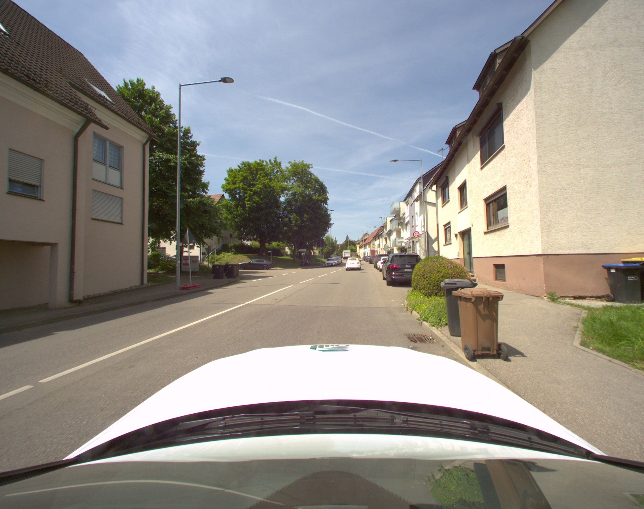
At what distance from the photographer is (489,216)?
32.9 feet

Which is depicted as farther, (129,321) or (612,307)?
(129,321)

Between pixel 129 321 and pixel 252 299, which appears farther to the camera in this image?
pixel 252 299

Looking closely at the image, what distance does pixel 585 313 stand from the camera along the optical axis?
4739 millimetres

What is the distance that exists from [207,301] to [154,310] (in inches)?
68.2

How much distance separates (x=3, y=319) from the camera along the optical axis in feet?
20.9

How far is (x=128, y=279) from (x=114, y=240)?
213 cm

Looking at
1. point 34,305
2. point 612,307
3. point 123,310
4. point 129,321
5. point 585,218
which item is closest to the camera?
point 612,307

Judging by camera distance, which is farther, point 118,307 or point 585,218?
point 118,307

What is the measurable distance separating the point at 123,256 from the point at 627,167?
64.3 feet

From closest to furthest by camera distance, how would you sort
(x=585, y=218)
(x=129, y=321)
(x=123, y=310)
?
(x=129, y=321)
(x=585, y=218)
(x=123, y=310)

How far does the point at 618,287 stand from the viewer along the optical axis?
5.82m

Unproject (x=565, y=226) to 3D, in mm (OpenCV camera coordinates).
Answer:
(6417, -698, 6481)

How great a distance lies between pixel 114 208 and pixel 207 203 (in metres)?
5.92

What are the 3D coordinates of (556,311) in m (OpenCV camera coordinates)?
(5.01, 1.25, 5.24)

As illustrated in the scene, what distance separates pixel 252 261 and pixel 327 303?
27.5 meters

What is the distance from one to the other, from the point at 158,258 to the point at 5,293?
15.9 meters

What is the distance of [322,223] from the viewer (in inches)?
1706

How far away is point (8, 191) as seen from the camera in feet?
23.5

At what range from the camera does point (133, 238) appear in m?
13.1

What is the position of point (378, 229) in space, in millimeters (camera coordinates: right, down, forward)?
(16742, -7632, 78122)

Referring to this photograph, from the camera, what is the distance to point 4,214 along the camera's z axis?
7.09 metres

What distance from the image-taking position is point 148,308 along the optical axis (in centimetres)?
753
